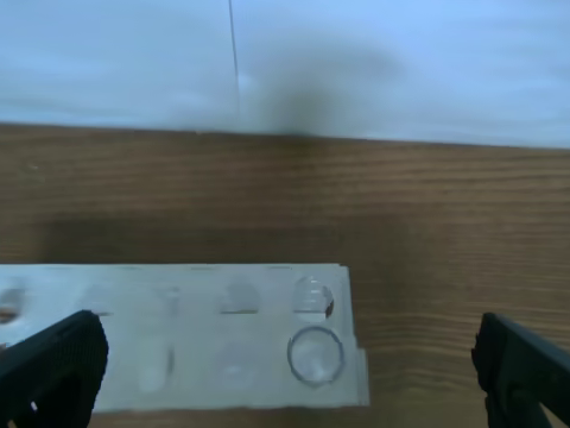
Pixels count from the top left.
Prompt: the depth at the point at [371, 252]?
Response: 0.265 meters.

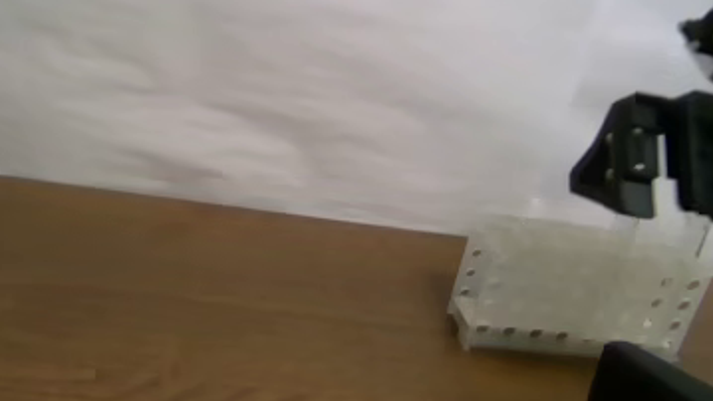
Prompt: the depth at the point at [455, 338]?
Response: 0.543 meters.

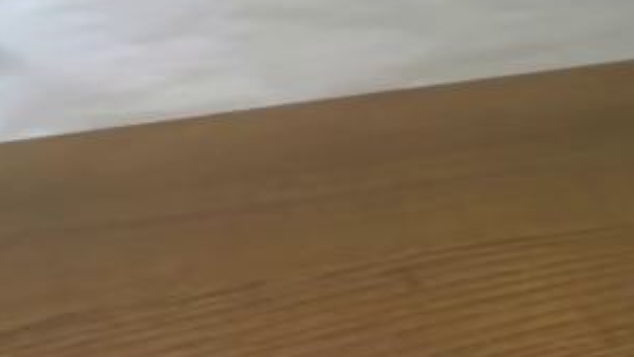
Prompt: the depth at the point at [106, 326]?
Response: 0.373 meters.

